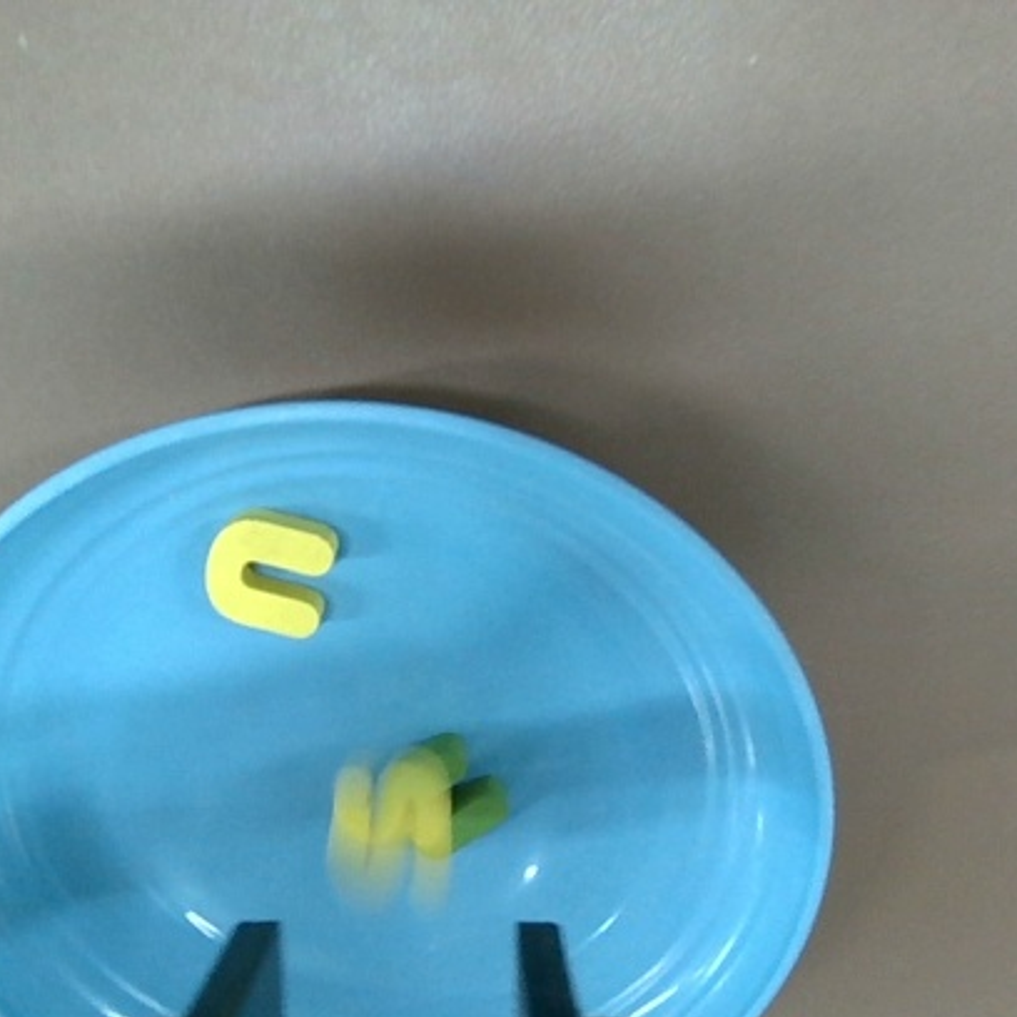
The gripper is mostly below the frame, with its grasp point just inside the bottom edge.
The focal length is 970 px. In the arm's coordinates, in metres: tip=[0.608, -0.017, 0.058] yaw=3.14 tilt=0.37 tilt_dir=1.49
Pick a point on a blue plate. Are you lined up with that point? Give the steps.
Blue plate: at (26, 721)
Going straight down, the gripper lands at: (415, 782)
Error right in the picture ≈ -0.083 m
Error up in the picture ≈ 0.019 m
Picture right, in the arm's axes = (cos(yaw), sin(yaw)) = (cos(3.14), sin(3.14)) = (-1.000, 0.002)
Picture up, in the arm's axes = (-sin(yaw), cos(yaw)) = (-0.002, -1.000)
Move = error right × picture right + error up × picture up = -0.083 × (-1.000, 0.002) + 0.019 × (-0.002, -1.000) = (0.083, -0.019) m
New position = tip + move = (0.608, -0.017) + (0.083, -0.019) = (0.691, -0.036) m
Distance to move = √(0.083² + (-0.019)²) = 0.085 m
Lined up (within 0.02 m)? 0.085 ≥ 0.02, so no
